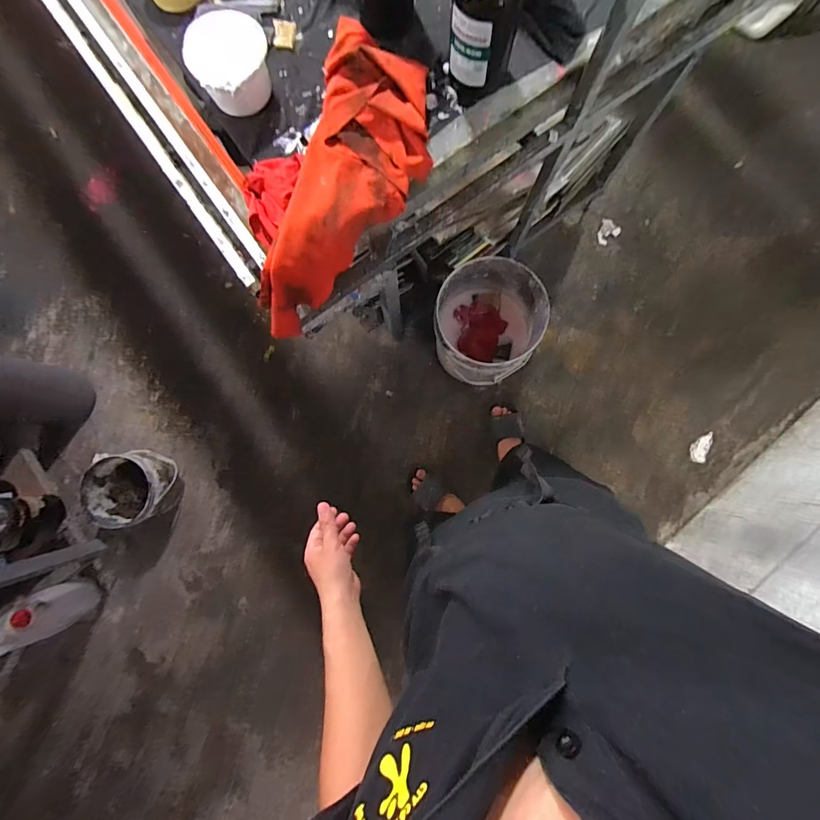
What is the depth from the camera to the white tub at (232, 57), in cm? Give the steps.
Edge pixels: (229, 8), (229, 116)
Actual span parallel to the image plane ≈ 16.9 cm
Span in the image = 116 − 8 = 108 px
Focal length ≈ 410 px
Depth = focal length × actual span / span in the image = 410 × 16.9 / 108 = 64.2 cm
